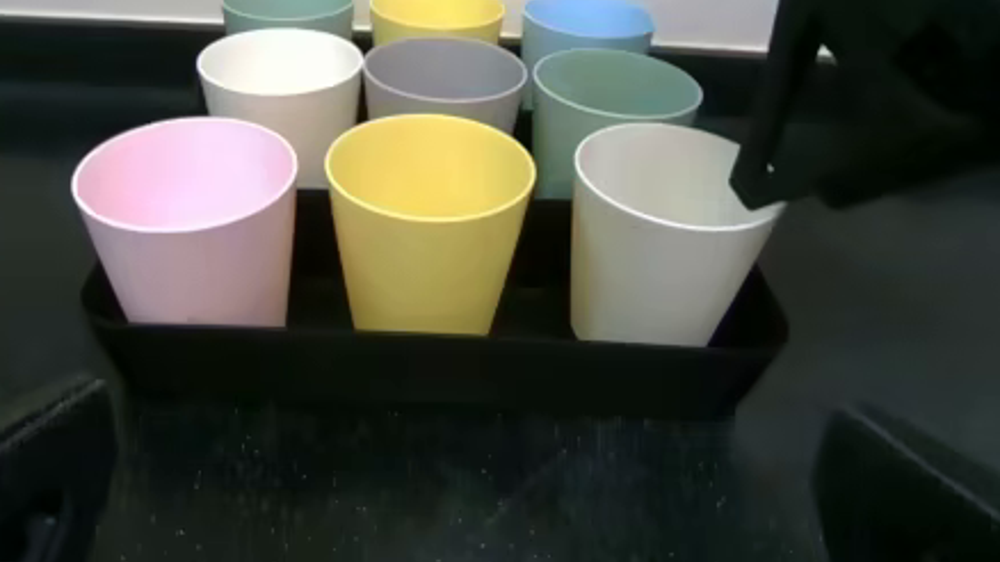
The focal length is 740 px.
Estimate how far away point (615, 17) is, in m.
0.465
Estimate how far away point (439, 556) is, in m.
0.250
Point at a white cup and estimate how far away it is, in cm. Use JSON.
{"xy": [660, 241], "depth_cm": 26.6}
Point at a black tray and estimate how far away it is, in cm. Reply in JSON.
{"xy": [421, 364], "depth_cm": 27.9}
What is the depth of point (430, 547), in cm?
25.3
